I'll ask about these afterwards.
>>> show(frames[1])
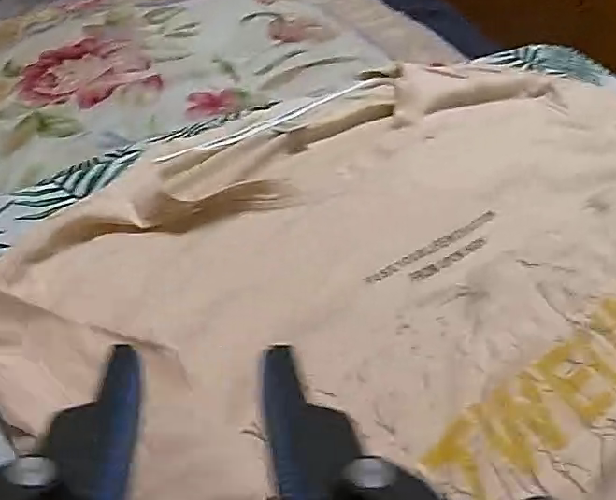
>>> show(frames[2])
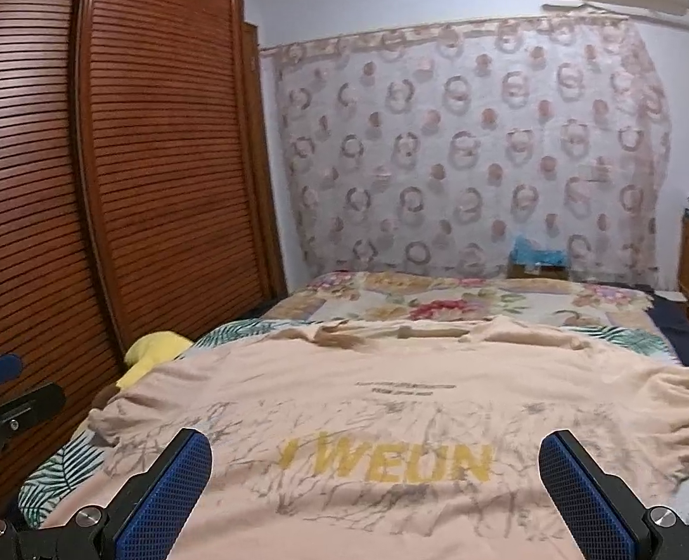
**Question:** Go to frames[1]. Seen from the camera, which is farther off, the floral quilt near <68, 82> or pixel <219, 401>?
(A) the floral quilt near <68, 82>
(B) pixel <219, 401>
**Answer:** A

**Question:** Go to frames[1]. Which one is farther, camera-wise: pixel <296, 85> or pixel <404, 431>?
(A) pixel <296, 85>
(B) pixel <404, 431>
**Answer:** A

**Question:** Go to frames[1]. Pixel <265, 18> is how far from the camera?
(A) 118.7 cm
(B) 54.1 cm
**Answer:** A

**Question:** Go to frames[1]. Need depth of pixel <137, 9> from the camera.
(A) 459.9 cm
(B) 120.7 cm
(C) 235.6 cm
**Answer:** B

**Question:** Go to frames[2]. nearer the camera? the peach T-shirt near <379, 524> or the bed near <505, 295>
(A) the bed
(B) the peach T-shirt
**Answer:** B

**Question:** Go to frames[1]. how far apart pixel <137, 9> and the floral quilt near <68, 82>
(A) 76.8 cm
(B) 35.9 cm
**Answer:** B

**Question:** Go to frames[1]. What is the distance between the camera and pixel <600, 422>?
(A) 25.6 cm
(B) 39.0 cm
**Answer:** A

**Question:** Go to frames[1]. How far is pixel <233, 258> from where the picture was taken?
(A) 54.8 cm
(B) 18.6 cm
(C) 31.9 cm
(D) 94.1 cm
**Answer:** C

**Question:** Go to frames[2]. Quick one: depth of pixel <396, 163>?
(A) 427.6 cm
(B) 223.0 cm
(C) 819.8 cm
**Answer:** B

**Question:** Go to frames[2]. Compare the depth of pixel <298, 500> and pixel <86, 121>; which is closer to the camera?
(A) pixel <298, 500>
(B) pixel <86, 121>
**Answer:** A

